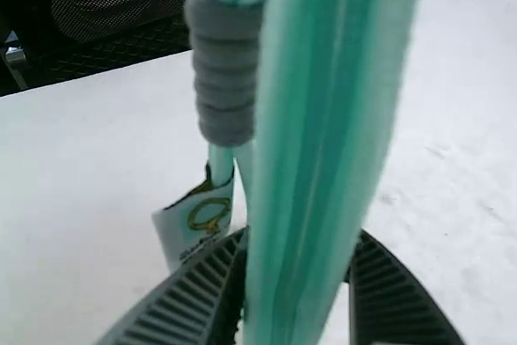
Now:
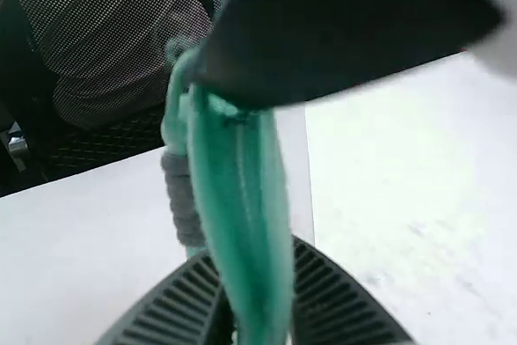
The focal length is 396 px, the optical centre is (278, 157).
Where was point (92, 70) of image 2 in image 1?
out of view
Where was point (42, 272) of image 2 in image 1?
[41, 175]
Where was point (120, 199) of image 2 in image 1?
[123, 108]
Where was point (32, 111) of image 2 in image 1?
[29, 21]
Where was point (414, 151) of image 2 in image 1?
[439, 75]
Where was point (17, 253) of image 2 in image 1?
[14, 156]
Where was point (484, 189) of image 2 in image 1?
[511, 116]
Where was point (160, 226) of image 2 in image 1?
[165, 137]
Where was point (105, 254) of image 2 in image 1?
[107, 161]
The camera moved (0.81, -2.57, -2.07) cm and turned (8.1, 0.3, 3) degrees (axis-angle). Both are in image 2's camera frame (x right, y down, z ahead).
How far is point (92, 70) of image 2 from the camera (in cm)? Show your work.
Same point in image 1: out of view, so can't triangulate
Depth ≈ 69.2 cm
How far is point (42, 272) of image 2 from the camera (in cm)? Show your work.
Same point in image 1: (41, 175)
Lens distortion: small
Corrected for the turn = (41, 175) rotated by (-8.1, -0.3, -3) degrees = (36, 245)
Disparity in y = 245 - 272 = -27 px
Pixels from centre = 245 - 157 = 88 px
Depth = (focal length · move down - pixels from centre · move ahead) / disparity = (396 · (-2.57) - 88 · (-2.07)) / (-27) = (-1017.72 - (-182.16)) / (-27) = -835.56 / (-27) = 30.9 cm
